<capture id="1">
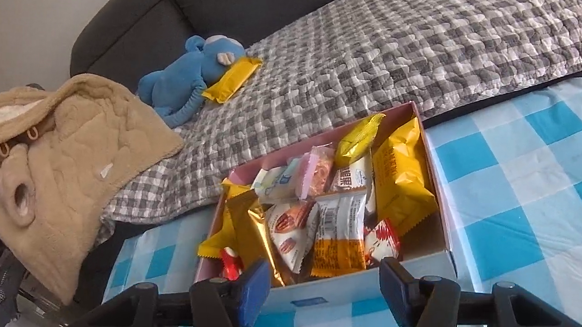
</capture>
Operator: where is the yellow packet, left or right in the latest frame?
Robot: Right
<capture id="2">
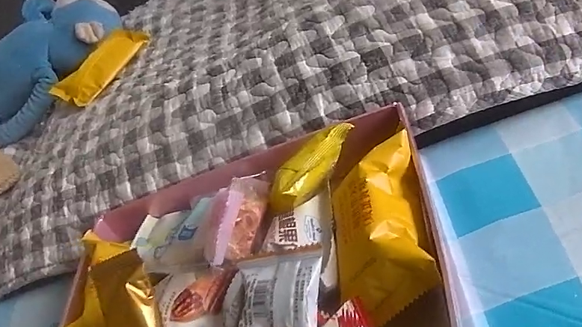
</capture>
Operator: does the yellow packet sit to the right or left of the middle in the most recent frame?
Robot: Right
